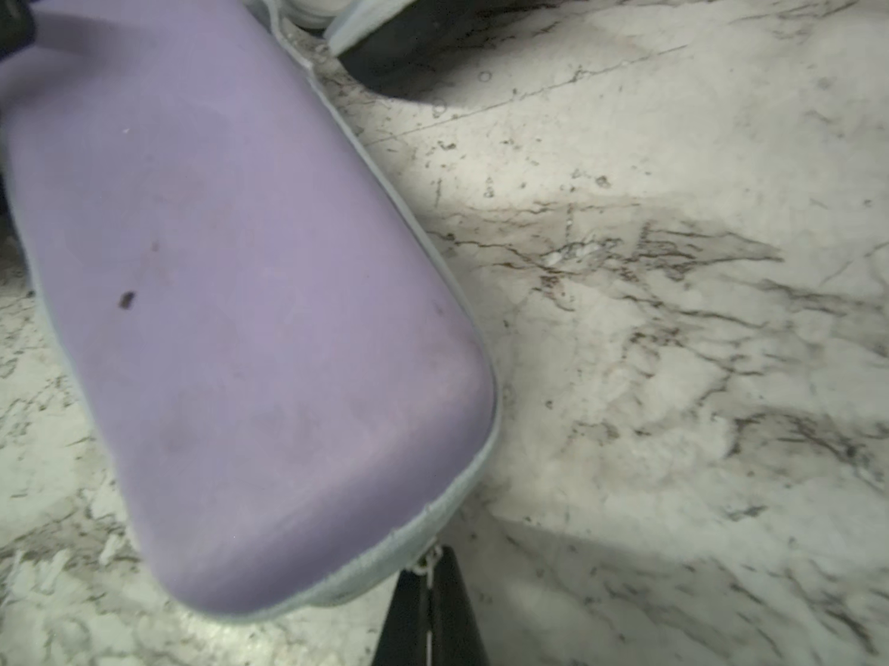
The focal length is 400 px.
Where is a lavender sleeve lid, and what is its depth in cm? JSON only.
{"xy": [268, 338], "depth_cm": 8.4}
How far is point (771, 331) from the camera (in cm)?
11.9
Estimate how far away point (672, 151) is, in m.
0.140
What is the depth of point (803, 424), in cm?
11.0
